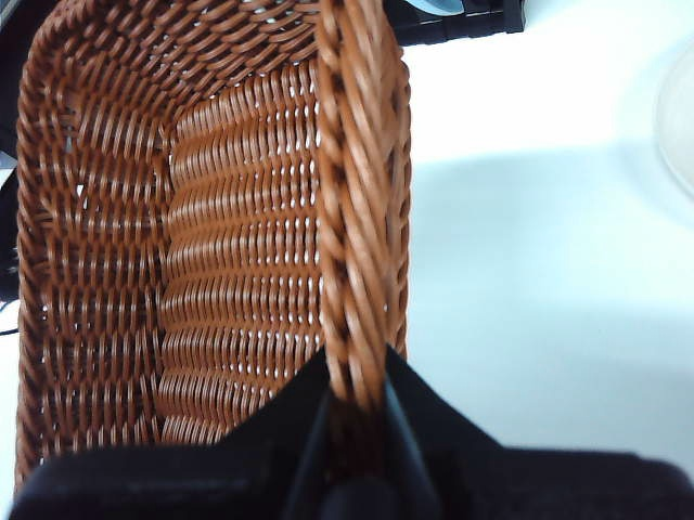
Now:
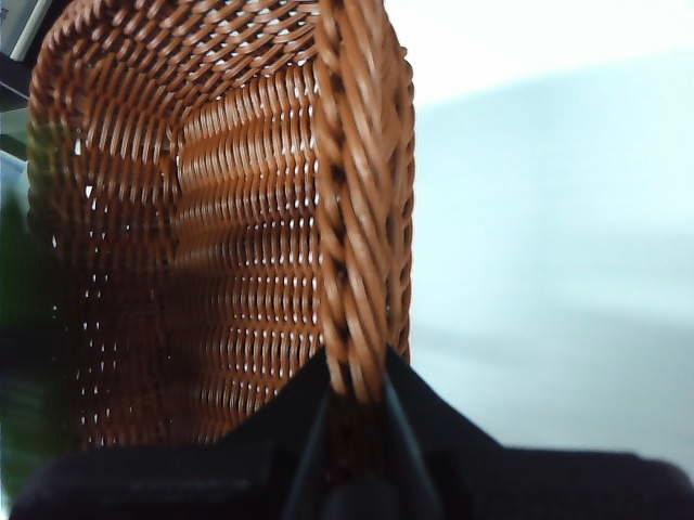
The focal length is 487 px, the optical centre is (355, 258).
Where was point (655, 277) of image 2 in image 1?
[425, 268]
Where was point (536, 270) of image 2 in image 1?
hidden
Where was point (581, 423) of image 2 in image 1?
hidden
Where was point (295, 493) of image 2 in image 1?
on the gripper
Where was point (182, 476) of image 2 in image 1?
on the gripper
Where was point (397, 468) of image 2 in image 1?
on the gripper
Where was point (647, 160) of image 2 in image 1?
[428, 199]
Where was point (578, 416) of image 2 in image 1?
hidden
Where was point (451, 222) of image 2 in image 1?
hidden
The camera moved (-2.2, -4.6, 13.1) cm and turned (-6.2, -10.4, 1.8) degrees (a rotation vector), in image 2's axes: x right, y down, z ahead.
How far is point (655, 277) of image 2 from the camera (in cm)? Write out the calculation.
Match in image 1: (425, 268)
Lens distortion: small
With the camera's turn undone = (425, 268) rotated by (6.2, 10.4, -1.8) degrees = (519, 211)
Parallax in x = 519 - 655 = -136 px
Pixels from centre = 519 - 355 = 164 px
Depth = (focal length · move right - pixels from centre · move ahead) / parallax = (487 · (-2.2) - 164 · 13.1) / (-136) = (-1071.4 - 2148.4) / (-136) = -3219.8 / (-136) = 23.7 cm
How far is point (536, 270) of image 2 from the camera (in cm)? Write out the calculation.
Match in image 1: hidden, so can't triangulate
Estimated depth ≈ 27.5 cm
